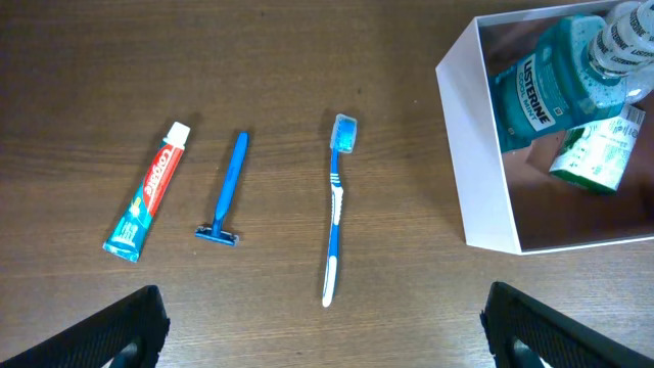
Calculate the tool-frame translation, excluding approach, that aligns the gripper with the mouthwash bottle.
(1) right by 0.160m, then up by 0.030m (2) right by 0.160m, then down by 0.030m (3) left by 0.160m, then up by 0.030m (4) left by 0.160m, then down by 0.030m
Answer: 1
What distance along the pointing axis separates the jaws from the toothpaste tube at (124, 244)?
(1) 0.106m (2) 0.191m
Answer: 2
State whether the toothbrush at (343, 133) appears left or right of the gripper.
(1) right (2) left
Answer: 1
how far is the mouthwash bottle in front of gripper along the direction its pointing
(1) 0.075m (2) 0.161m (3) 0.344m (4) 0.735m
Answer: 2
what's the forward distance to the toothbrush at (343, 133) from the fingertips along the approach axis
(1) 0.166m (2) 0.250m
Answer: 2
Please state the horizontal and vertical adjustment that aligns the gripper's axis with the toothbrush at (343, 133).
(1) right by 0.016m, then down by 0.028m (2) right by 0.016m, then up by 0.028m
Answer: 1
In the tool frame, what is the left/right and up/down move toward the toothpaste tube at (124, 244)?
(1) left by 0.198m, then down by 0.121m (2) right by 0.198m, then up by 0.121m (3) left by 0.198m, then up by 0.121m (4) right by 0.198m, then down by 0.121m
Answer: 1
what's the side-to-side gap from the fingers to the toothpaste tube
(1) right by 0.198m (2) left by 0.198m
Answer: 2
